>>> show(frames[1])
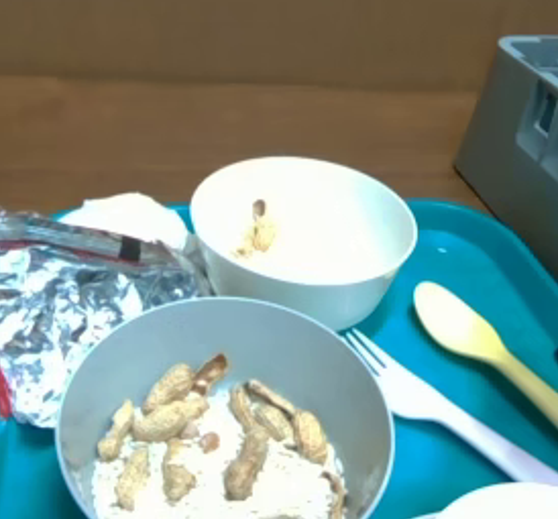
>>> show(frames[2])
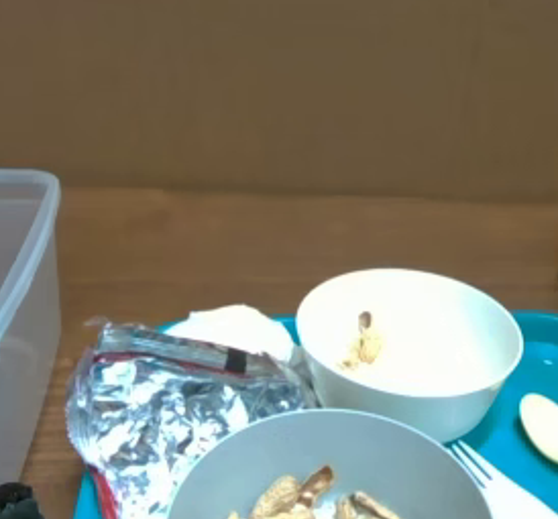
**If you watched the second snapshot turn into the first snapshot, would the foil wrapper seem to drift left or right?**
Left

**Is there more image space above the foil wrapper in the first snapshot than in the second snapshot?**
No

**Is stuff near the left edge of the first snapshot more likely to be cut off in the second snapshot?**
No

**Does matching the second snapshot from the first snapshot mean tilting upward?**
Yes

